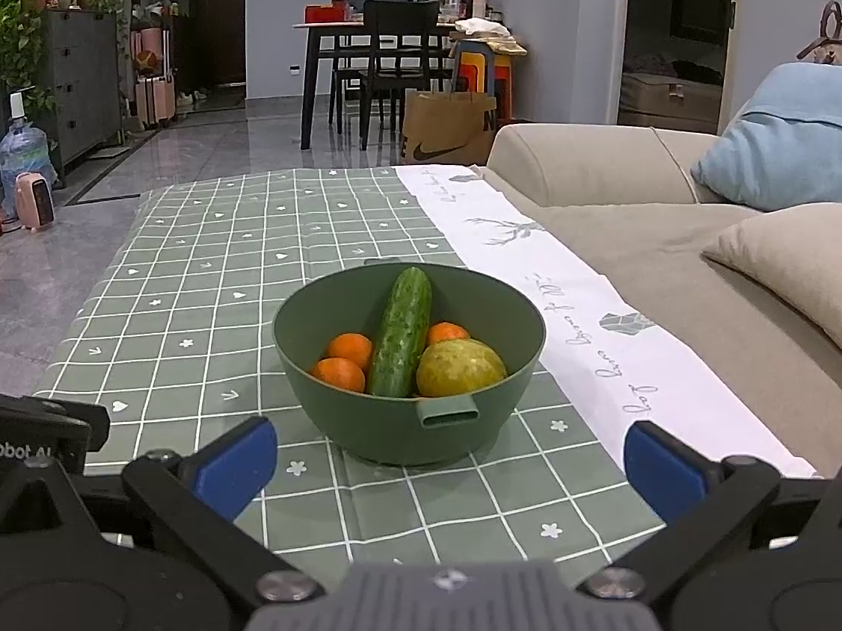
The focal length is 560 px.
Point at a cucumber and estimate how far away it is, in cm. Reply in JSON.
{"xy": [400, 342], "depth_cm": 42.2}
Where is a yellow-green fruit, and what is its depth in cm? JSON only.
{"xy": [458, 366], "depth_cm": 38.9}
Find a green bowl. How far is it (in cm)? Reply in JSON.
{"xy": [379, 429], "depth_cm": 32.9}
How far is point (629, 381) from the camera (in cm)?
47.4
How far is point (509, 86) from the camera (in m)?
2.866
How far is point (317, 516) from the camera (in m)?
0.325
